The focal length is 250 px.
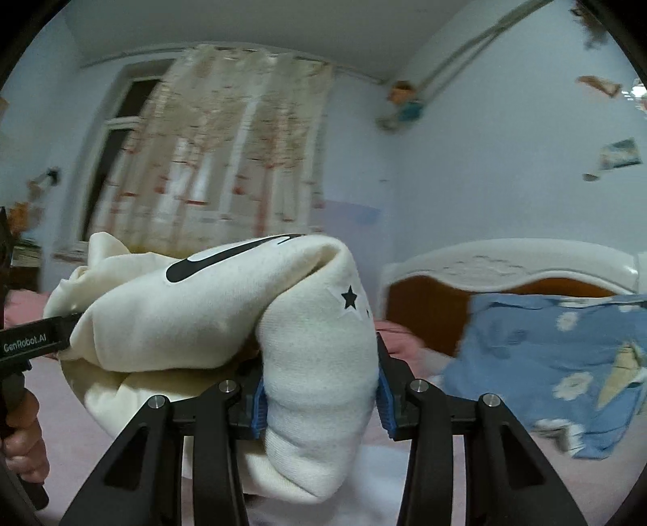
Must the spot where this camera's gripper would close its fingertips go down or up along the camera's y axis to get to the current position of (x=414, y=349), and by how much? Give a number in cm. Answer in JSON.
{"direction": "down", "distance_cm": 20.8}

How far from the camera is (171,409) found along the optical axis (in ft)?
0.22

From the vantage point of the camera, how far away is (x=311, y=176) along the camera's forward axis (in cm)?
134.6

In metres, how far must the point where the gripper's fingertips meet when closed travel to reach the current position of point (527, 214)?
0.92

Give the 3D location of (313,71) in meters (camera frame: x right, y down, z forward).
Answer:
(-0.068, -1.467, 1.378)

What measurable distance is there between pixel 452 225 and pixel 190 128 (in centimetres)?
156.7

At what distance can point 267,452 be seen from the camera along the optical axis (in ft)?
0.25

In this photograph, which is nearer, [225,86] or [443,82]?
[443,82]

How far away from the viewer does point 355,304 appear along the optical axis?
0.287ft

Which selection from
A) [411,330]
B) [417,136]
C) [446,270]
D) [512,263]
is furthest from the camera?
[417,136]

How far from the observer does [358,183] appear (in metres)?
1.50

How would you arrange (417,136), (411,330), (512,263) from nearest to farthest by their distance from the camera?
(512,263), (411,330), (417,136)

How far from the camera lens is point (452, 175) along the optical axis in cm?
103.8

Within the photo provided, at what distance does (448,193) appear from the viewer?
1067mm

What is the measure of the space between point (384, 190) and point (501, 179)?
0.88m

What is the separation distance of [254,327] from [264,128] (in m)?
1.45

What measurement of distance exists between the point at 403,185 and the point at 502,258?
2.924 ft

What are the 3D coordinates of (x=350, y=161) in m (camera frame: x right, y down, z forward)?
(0.179, -0.716, 1.489)

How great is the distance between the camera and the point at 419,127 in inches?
51.48

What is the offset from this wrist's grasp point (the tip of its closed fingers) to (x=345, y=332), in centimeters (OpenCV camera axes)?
(0.7, -1.6, -4.7)

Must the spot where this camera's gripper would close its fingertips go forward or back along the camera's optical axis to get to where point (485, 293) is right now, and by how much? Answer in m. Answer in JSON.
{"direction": "forward", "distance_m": 0.642}

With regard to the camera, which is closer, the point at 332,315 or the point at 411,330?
the point at 332,315

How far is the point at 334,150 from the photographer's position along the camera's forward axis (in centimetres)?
145.6

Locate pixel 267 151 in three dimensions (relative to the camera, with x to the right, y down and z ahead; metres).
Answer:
(-0.306, -0.681, 1.261)

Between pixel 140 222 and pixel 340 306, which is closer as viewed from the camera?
pixel 340 306

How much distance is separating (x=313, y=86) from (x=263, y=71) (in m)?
0.38

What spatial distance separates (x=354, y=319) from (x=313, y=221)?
129.9 centimetres
